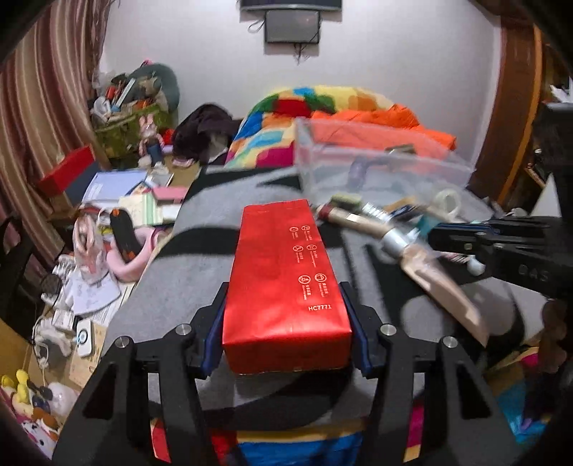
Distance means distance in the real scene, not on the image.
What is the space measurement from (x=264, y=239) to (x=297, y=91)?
94.1 centimetres

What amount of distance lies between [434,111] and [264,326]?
228.1 centimetres

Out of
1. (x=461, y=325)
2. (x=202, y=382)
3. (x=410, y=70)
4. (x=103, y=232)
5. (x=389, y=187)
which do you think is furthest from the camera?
(x=410, y=70)

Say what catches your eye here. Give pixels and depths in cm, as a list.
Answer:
- red box (285, 272): 11.2 cm

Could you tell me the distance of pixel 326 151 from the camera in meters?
0.213

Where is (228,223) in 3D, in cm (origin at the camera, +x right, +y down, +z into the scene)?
(-6.1, -0.8, 22.4)

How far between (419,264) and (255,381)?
0.538ft

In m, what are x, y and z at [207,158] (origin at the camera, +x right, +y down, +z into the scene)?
(-0.358, -0.326, 0.912)

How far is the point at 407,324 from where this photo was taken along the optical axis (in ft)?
0.454

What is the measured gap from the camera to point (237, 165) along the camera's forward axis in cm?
55.8

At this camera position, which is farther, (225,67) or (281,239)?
(225,67)

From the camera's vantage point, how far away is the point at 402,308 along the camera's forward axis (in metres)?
0.151

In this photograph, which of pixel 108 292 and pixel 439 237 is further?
pixel 108 292

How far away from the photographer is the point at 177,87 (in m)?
1.330

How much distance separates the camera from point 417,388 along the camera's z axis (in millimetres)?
101

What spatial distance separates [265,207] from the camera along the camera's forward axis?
18.1 cm

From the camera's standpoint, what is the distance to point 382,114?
0.624 m

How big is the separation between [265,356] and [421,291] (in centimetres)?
15.0
